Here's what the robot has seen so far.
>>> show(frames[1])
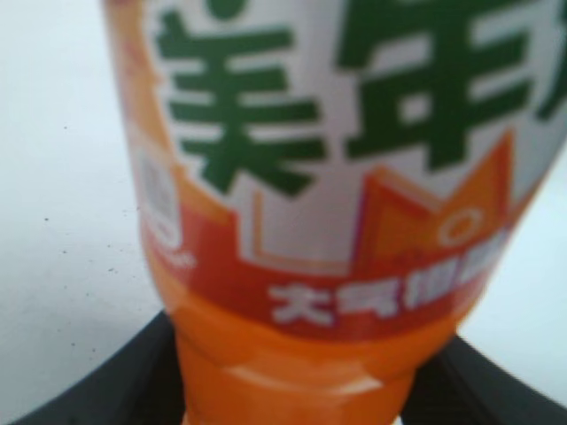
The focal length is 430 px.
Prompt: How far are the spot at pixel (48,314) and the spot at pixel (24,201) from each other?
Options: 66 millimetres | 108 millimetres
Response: 66 millimetres

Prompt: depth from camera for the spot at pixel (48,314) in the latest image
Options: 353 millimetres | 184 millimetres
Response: 184 millimetres

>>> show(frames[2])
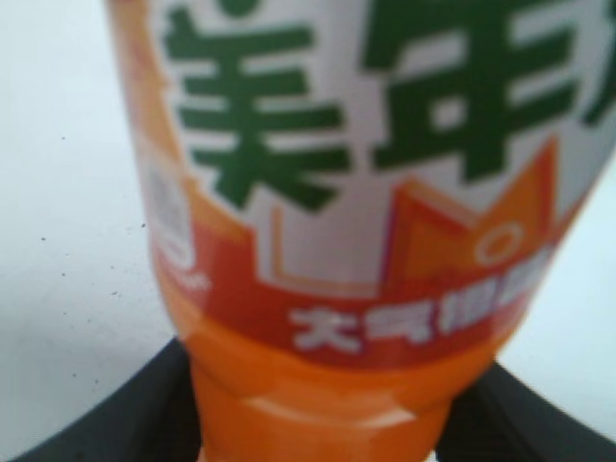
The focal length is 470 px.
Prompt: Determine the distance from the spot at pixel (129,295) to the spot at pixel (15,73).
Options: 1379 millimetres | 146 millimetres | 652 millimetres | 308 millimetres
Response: 146 millimetres

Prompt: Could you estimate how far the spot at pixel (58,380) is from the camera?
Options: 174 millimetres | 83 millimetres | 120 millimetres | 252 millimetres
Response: 174 millimetres

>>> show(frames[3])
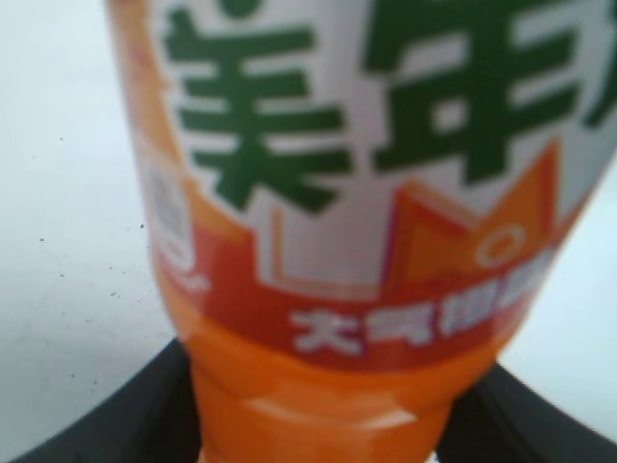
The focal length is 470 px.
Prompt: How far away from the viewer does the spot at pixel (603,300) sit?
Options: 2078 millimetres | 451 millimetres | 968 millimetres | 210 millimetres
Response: 210 millimetres

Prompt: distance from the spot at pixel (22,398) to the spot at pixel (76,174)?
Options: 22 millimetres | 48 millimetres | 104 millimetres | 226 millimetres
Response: 104 millimetres

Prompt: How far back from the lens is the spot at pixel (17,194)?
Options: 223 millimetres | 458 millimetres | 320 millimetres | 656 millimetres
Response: 223 millimetres

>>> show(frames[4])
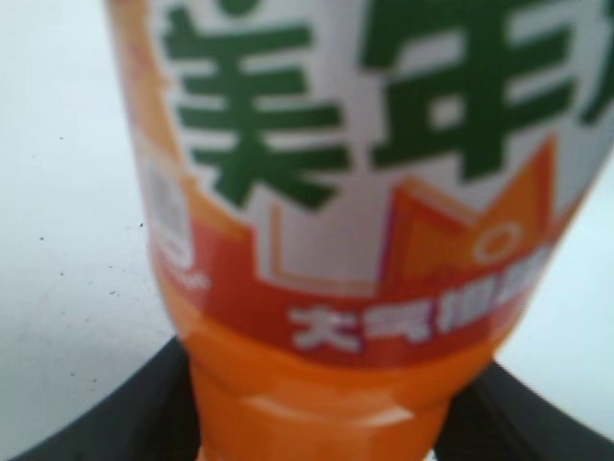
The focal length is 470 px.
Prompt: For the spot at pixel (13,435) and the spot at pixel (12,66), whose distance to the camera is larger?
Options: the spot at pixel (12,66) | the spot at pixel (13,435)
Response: the spot at pixel (12,66)

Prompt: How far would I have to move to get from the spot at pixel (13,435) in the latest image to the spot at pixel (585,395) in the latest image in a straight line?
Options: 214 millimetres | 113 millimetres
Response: 214 millimetres

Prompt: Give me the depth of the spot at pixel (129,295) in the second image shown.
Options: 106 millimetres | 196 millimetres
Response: 196 millimetres

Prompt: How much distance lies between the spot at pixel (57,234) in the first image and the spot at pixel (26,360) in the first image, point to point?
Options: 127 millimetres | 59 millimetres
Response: 59 millimetres

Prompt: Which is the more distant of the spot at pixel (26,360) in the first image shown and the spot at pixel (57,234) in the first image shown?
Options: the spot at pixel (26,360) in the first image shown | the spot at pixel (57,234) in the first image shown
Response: the spot at pixel (57,234) in the first image shown

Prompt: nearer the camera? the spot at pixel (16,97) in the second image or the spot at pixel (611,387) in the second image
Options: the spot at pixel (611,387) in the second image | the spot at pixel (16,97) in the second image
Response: the spot at pixel (611,387) in the second image

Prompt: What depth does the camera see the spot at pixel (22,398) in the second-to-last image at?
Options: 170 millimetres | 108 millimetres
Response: 170 millimetres

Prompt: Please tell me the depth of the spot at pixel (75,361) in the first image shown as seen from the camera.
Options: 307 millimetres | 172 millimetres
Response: 172 millimetres

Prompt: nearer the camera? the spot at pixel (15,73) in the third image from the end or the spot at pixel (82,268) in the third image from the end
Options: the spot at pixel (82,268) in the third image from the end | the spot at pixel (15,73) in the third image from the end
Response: the spot at pixel (82,268) in the third image from the end

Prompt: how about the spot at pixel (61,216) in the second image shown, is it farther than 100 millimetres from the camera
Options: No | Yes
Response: Yes

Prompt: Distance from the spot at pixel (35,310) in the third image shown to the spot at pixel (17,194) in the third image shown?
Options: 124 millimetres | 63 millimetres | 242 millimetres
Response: 63 millimetres

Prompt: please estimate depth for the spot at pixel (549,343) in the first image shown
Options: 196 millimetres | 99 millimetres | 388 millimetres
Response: 196 millimetres

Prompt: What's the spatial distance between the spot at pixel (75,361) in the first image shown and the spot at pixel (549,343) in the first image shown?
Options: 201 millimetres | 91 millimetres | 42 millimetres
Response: 201 millimetres

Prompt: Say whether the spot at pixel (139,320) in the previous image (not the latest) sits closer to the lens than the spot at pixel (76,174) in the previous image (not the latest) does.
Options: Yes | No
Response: Yes

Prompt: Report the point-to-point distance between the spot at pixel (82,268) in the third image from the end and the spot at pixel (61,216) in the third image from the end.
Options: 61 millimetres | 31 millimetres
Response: 31 millimetres

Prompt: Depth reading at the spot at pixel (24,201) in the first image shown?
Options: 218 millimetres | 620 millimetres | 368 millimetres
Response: 218 millimetres

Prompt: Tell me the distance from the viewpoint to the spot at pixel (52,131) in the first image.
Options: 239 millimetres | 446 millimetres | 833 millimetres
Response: 239 millimetres

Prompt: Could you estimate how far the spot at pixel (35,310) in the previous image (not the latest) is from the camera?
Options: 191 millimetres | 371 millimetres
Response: 191 millimetres

